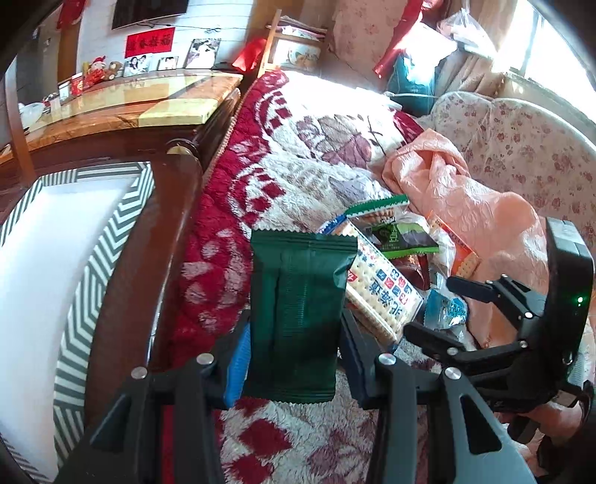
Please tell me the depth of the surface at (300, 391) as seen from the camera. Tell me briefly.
Roughly 10.1 cm.
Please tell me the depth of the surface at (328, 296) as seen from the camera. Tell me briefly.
Roughly 10.4 cm.
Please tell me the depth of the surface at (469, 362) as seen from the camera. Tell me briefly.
Roughly 10.3 cm.
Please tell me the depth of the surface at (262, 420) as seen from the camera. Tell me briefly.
Roughly 12.7 cm.
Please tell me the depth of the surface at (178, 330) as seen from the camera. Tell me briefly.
Roughly 16.0 cm.
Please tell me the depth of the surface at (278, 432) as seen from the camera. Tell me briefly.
Roughly 12.3 cm.
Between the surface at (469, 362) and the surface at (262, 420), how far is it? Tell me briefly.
Around 14.4 cm, point to point.
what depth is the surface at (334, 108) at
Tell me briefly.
Close to 42.5 cm.
